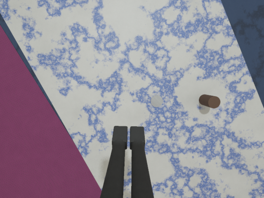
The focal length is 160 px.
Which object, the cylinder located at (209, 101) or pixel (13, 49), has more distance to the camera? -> pixel (13, 49)
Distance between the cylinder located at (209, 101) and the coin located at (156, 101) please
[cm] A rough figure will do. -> 9 cm
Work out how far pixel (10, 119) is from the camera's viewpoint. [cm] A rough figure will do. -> 113 cm
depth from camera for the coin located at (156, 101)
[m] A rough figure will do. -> 0.32 m
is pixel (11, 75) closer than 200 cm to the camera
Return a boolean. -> true
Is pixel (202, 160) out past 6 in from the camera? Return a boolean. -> true
